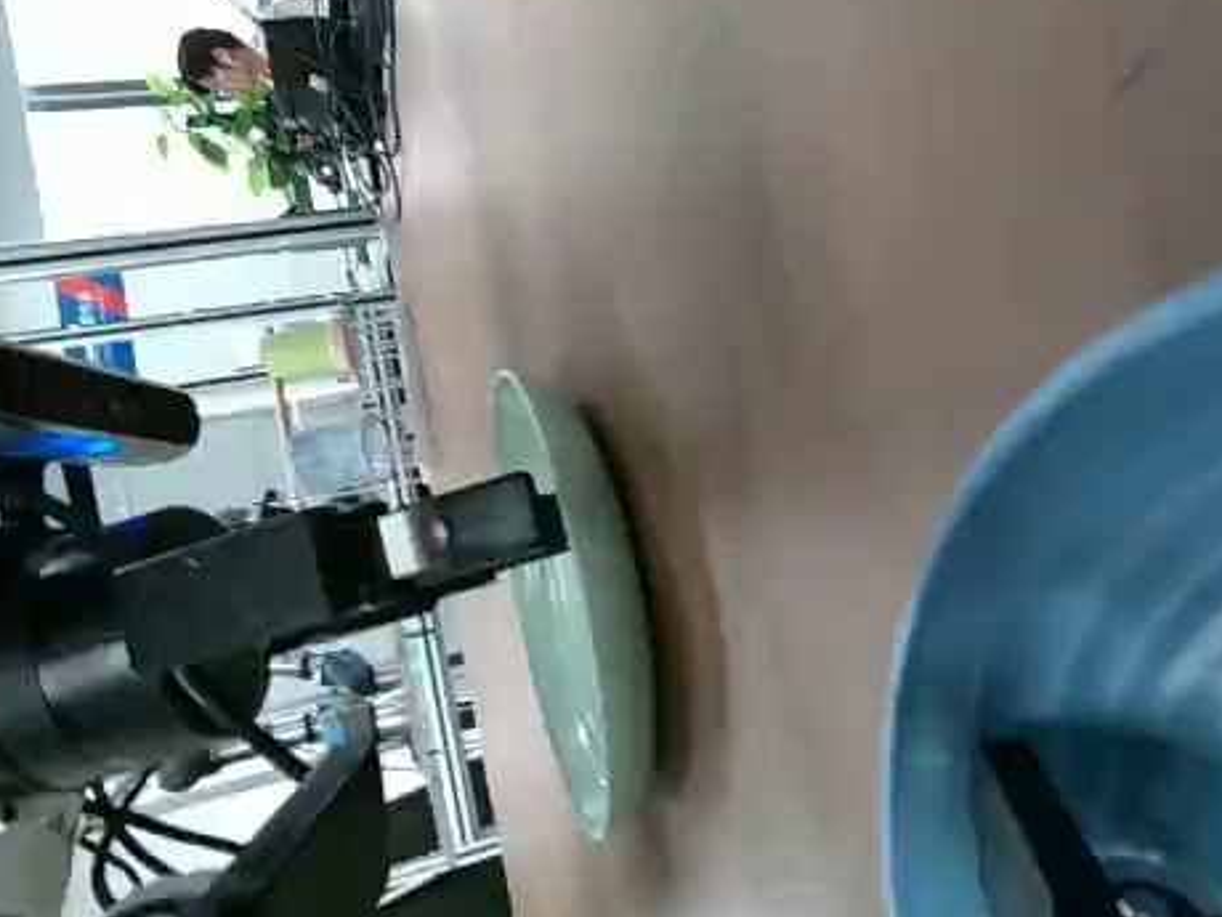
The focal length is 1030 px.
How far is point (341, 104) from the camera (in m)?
1.237
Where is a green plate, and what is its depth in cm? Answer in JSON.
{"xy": [572, 687], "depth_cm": 45.1}
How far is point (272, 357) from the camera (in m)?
1.282
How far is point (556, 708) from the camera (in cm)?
46.5
